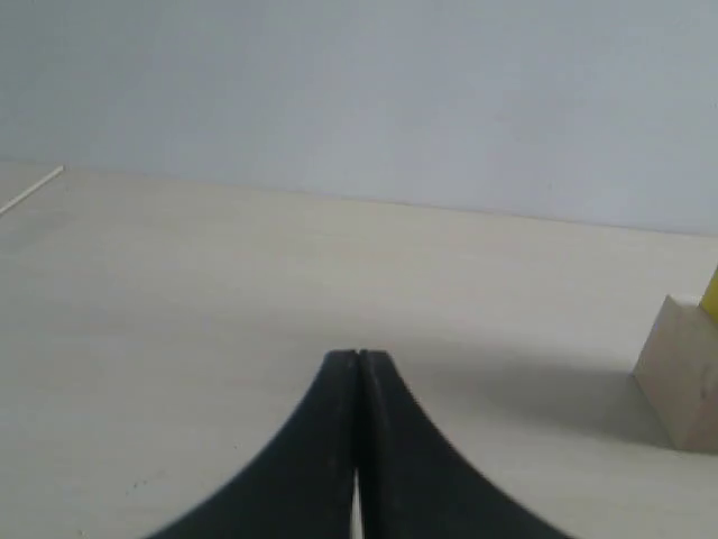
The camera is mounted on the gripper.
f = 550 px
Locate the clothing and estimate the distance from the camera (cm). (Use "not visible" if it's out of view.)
not visible
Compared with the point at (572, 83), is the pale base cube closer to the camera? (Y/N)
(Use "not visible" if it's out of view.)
Y
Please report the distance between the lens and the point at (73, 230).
54.6 centimetres
